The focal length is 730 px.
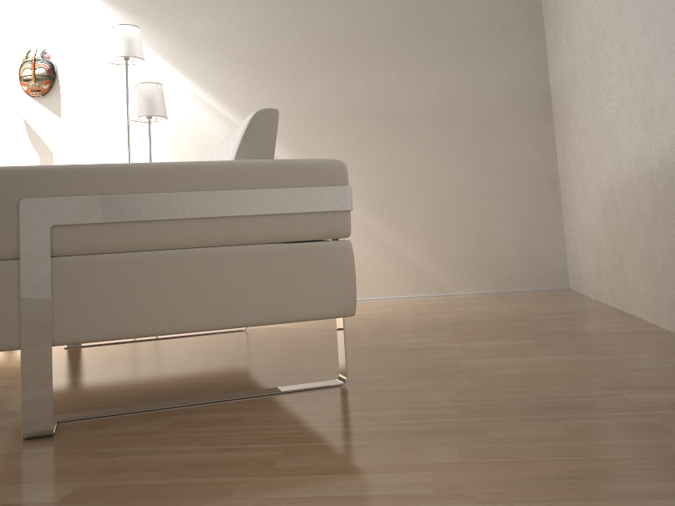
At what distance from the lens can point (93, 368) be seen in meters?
2.52

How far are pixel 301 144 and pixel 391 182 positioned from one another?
2.00ft

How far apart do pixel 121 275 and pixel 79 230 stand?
13 centimetres

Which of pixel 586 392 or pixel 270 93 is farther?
pixel 270 93

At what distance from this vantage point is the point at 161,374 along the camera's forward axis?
231 centimetres

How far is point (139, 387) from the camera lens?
211 centimetres

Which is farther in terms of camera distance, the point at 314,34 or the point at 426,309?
the point at 314,34

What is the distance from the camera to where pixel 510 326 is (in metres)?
2.88

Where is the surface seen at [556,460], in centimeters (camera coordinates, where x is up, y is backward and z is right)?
(-33, -122, 35)

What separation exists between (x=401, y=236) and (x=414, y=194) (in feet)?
0.87

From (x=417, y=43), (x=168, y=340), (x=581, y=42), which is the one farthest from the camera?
(x=417, y=43)

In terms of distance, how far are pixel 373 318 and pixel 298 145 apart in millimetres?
1500

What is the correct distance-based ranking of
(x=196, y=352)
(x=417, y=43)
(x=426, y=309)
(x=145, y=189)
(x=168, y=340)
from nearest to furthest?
(x=145, y=189)
(x=196, y=352)
(x=168, y=340)
(x=426, y=309)
(x=417, y=43)

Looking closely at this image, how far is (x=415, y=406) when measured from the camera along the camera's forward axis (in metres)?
1.66

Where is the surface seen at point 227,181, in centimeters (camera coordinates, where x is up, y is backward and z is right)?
(17, -172, -26)

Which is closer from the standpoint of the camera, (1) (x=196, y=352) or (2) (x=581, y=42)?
(1) (x=196, y=352)

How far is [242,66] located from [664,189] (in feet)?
9.63

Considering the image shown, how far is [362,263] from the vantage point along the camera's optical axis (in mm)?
4497

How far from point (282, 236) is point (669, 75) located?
4.36 ft

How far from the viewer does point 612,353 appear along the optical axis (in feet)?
7.02

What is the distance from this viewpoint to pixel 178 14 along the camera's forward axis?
4616 millimetres

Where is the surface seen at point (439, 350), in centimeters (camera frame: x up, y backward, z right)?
(-31, -241, 33)

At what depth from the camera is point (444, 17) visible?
4384 millimetres
